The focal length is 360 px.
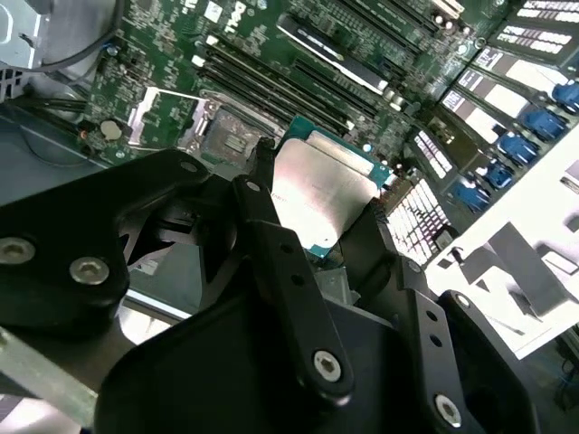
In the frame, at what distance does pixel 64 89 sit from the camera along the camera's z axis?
14.00 inches

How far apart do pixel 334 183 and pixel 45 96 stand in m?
0.36

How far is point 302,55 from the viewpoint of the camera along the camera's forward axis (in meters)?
0.32

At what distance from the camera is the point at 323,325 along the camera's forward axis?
0.07m

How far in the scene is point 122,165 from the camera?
0.297 feet

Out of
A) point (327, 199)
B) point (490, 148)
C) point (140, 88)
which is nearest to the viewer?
point (327, 199)

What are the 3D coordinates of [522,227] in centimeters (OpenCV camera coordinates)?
(27.5, 1.4, 41.7)

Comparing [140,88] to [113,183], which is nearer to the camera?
[113,183]

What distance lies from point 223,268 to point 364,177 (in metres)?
0.07

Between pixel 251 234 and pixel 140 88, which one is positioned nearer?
pixel 251 234

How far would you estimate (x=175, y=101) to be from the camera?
0.34m

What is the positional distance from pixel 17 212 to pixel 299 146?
0.10 metres

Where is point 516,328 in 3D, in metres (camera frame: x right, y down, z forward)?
(0.333, 0.166, 0.518)

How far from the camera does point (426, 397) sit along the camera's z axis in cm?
6.6

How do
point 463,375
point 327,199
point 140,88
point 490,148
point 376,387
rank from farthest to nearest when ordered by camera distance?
1. point 140,88
2. point 490,148
3. point 327,199
4. point 463,375
5. point 376,387

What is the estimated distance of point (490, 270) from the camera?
405mm

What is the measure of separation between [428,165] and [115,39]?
29.2 cm

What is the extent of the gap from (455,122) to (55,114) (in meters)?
0.39

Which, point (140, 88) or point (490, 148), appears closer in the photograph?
point (490, 148)

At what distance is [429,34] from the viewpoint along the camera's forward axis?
0.972 feet

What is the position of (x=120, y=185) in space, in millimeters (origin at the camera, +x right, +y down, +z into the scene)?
(-39, -7, 84)

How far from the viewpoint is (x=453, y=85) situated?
1.053ft

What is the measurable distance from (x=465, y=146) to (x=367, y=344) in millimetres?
226
